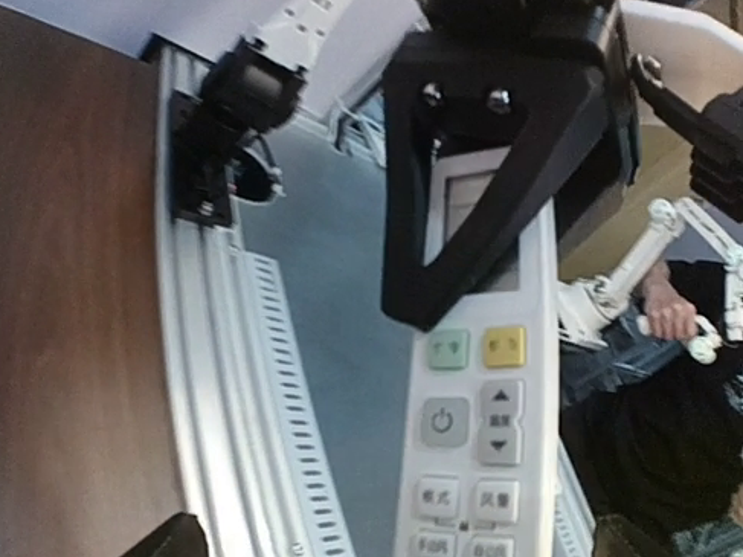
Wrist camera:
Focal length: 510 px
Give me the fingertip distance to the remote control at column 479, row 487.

Approximately 2.4 cm

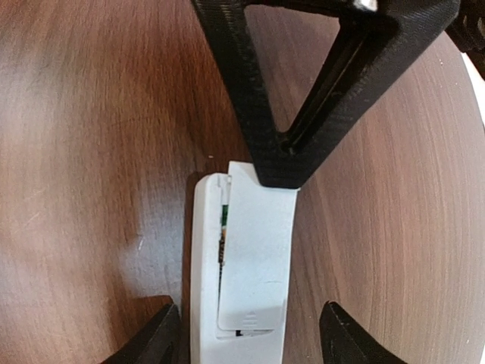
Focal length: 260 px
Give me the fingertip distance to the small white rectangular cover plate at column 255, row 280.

Approximately 2.0 cm

